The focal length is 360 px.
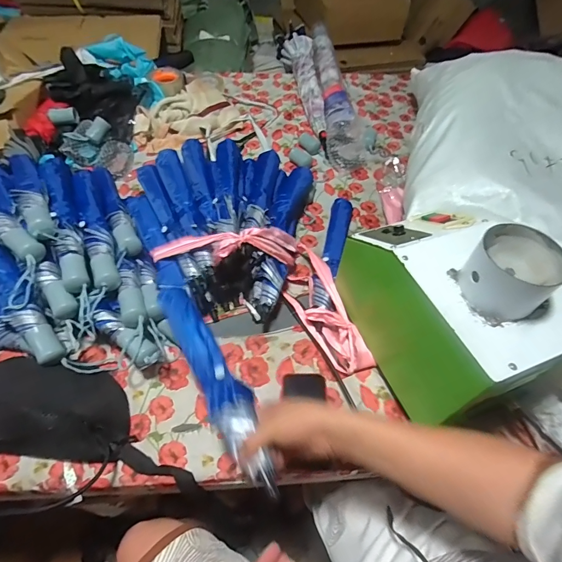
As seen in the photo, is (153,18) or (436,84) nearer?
(436,84)

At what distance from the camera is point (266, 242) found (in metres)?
0.63

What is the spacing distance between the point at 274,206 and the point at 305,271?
5.79 inches

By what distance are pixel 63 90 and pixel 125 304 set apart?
27.86 inches

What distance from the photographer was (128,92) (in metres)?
0.95

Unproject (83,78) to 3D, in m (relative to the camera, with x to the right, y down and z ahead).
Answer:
(-0.497, -0.511, 0.912)

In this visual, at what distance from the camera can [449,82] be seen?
0.81 metres

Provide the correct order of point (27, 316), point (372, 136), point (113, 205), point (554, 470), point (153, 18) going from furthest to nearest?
point (153, 18) > point (372, 136) > point (113, 205) > point (27, 316) > point (554, 470)

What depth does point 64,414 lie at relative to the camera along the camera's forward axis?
48.1 centimetres

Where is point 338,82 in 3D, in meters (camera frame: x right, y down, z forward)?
(0.173, -0.602, 1.096)

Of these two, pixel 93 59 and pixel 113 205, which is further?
pixel 93 59

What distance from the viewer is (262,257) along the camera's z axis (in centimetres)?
65.4

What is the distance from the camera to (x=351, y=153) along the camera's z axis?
925 millimetres

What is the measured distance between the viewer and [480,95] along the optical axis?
761 millimetres

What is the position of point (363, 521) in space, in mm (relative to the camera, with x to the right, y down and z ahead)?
(130, 376, 565)

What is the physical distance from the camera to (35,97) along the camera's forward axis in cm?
88.4

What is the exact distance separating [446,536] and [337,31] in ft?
6.15

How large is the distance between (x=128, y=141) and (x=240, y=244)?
52.3 centimetres

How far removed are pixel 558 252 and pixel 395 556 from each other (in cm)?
43.4

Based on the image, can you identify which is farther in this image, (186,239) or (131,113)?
(131,113)

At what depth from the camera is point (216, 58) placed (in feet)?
4.62

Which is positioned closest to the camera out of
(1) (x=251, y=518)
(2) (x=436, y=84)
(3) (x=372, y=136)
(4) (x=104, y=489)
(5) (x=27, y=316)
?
(4) (x=104, y=489)

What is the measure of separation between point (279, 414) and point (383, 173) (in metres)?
0.69
